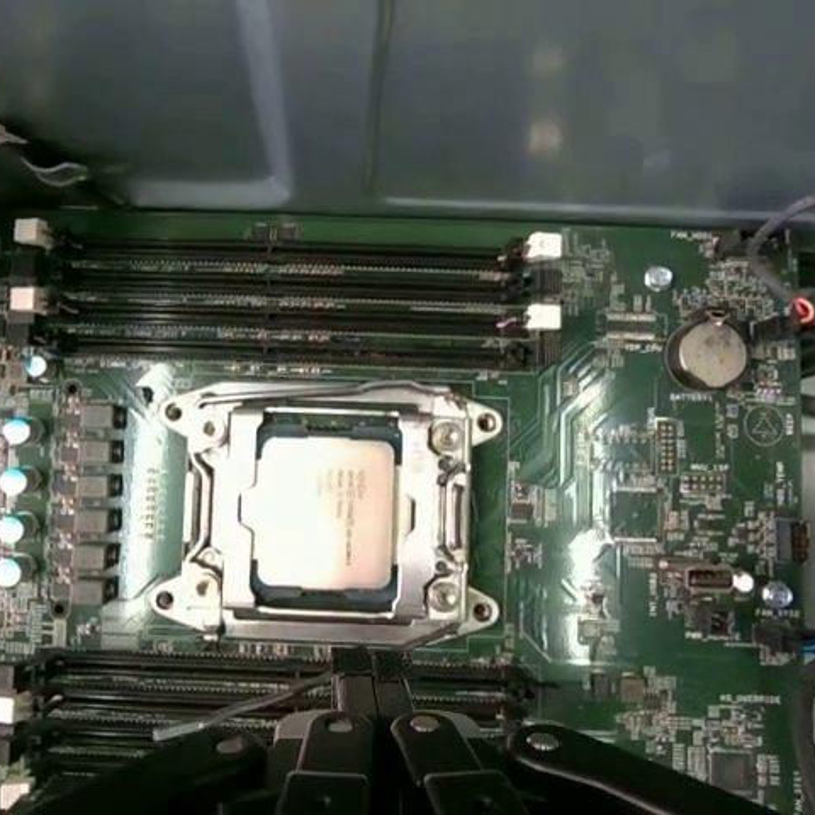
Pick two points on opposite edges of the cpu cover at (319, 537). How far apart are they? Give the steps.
Physical size ≈ 7.6 cm
Endpoints: (317, 643), (322, 383)
Apparent size = √((322 − 317)² + (643 − 383)²) = 260 px
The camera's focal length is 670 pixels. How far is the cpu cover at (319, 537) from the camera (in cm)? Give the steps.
Depth = focal length × physical size / apparent size = 670 × 7.6 / 260 = 19.6 cm
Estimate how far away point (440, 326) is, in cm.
20.1
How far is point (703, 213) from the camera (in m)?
0.20
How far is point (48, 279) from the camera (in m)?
0.20
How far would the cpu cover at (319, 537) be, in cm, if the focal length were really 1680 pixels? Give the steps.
Depth = focal length × physical size / apparent size = 1680 × 7.6 / 260 = 49.1 cm
